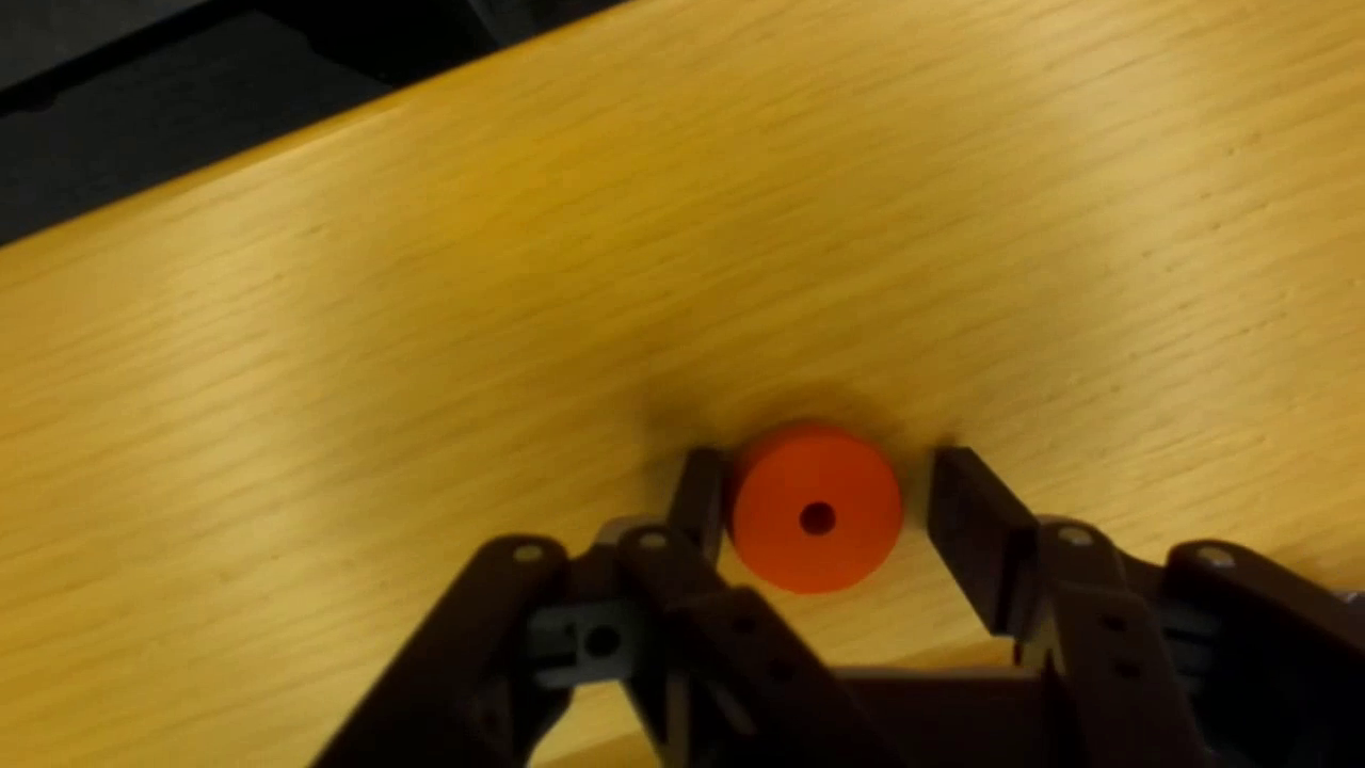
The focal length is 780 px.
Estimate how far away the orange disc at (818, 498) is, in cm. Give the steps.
Physical span ≈ 3.6 cm
Edges: (807, 592), (827, 426)
Apparent span = sqrt((827 - 807)^2 + (592 - 426)^2) = 167 px
Distance = focal length * physical span / apparent span = 780 * 3.6 / 167 = 16.8 cm
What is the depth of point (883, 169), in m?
0.15
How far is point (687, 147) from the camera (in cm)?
14.9
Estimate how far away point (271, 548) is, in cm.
16.5
